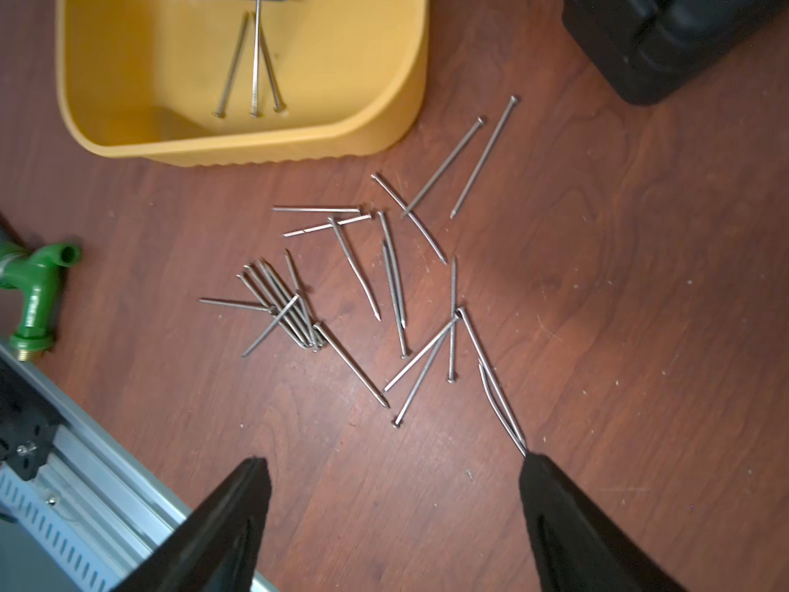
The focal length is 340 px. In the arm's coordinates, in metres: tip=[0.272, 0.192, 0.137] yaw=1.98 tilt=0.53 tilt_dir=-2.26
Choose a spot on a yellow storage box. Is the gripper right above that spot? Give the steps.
Yellow storage box: at (144, 52)
Going straight down, the gripper lands at: (448, 373)
Gap right in the picture ≈ -0.232 m
Gap up in the picture ≈ 0.218 m
Picture right, in the arm's axes = (cos(yaw), sin(yaw)) = (cos(1.98), sin(1.98)) = (-0.398, 0.917)
Picture up, in the arm's axes = (-sin(yaw), cos(yaw)) = (-0.917, -0.398)
Move = gap right · picture right + gap up · picture up = -0.232 · (-0.398, 0.917) + 0.218 · (-0.917, -0.398) = (-0.108, -0.300) m
New position = tip + move = (0.272, 0.192) + (-0.108, -0.300) = (0.164, -0.108) m
Length of the move = √((-0.108)² + (-0.300)²) = 0.319 m
Lined up (within 0.02 m)? 0.319 ≥ 0.02, so no
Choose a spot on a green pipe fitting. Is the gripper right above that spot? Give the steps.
Green pipe fitting: at (1, 263)
Going straight down, the gripper lands at: (448, 373)
Gap right in the picture ≈ -0.389 m
Gap up in the picture ≈ 0.068 m
Picture right, in the arm's axes = (cos(yaw), sin(yaw)) = (cos(1.98), sin(1.98)) = (-0.398, 0.917)
Picture up, in the arm's axes = (-sin(yaw), cos(yaw)) = (-0.917, -0.398)
Move = gap right · picture right + gap up · picture up = -0.389 · (-0.398, 0.917) + 0.068 · (-0.917, -0.398) = (0.092, -0.384) m
New position = tip + move = (0.272, 0.192) + (0.092, -0.384) = (0.364, -0.192) m
Length of the move = √(0.092² + (-0.384)²) = 0.395 m
Lined up (within 0.02 m)? 0.395 ≥ 0.02, so no
